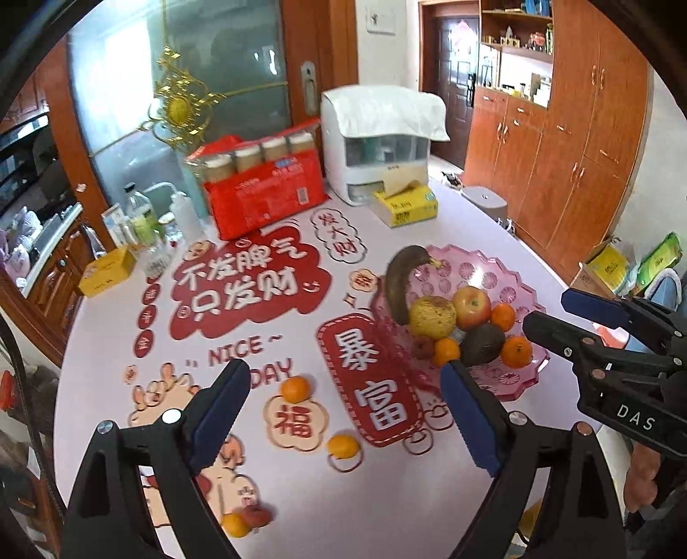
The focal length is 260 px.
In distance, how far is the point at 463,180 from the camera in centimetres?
209.2

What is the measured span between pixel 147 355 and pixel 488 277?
625 millimetres

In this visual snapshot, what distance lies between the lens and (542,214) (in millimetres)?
1437

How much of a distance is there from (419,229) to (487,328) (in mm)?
315

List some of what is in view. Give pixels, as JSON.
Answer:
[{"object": "frosted glass door", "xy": [223, 64]}]

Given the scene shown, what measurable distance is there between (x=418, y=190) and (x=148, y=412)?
2.310 ft

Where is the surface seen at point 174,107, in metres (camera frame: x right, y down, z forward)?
(-0.429, -0.470, 0.448)

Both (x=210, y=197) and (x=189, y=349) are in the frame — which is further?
(x=210, y=197)

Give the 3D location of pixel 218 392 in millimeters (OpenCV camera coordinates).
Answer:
(-46, 38, 86)

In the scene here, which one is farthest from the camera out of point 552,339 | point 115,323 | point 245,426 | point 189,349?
point 115,323

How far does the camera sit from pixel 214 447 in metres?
0.07

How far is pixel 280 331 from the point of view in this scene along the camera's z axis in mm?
409

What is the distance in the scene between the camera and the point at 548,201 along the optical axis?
4.409ft

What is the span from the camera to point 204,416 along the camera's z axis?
0.236ft

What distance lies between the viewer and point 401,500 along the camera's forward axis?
23.5 centimetres

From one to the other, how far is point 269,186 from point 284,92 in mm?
294

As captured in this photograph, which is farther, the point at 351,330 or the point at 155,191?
the point at 155,191

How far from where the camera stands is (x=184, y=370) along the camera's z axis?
0.36m
